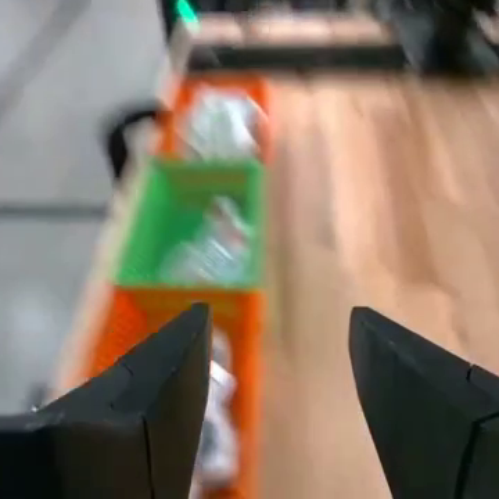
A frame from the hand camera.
**Judging by the picture, is the green basket at pixel (186, 182) right of the gripper or left of it?
A. right
B. left**
B. left

**is the robot's hand on the left or right of the orange basket at pixel (143, 309) in this shot?
A. left
B. right**
B. right

**Should the green basket at pixel (186, 182) go down or up in the frame in order to reach the orange basket at pixel (143, 309)?
A. up
B. down**
B. down

